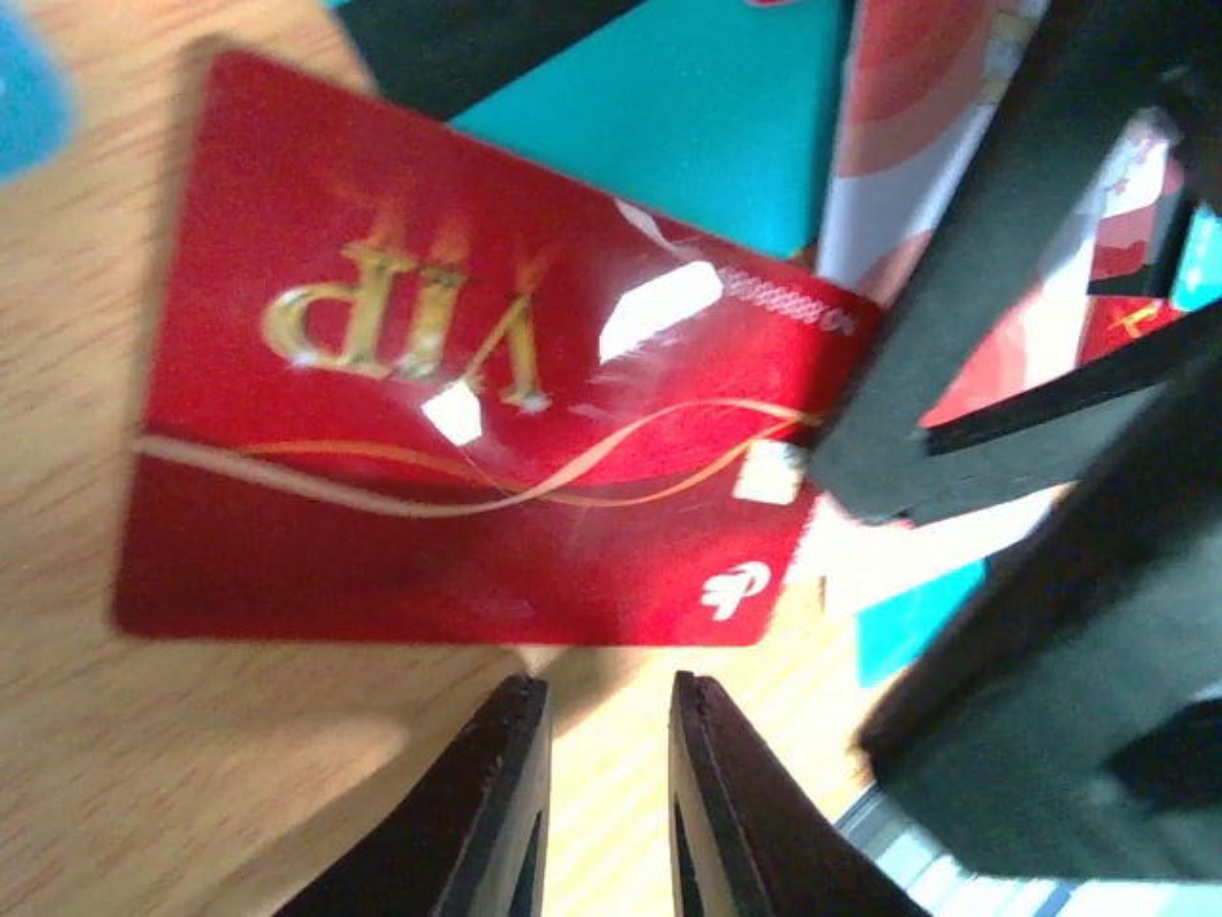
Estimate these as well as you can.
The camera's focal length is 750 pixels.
the red VIP card seen at (472, 402) width across:
0.052 m
the red VIP card seen at (472, 402) distance from viewpoint:
0.078 m
